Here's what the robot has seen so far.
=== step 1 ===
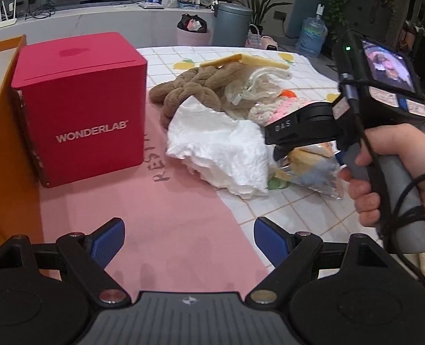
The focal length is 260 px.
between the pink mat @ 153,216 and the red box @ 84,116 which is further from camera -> the pink mat
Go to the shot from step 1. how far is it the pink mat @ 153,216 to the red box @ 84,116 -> 4.3 inches
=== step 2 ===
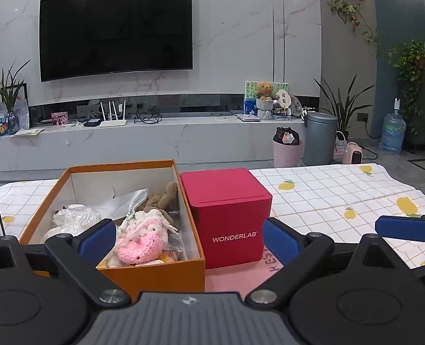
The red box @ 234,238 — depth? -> 14.4 inches
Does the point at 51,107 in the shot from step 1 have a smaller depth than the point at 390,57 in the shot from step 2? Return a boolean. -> true
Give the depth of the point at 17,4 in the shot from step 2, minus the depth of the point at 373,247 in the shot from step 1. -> 48.6 inches
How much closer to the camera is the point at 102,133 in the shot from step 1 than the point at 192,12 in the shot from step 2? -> 57.4 inches
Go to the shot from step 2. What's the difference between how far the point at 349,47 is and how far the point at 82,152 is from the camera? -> 12.1 inches
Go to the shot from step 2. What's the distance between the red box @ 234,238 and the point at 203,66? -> 69.0 inches
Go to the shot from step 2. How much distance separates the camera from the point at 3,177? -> 58.9 inches
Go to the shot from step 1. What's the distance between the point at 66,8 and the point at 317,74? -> 62.7 inches
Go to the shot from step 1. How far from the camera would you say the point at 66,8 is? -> 48.9 inches
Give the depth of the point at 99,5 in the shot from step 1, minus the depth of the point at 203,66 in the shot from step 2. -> -20.5 inches
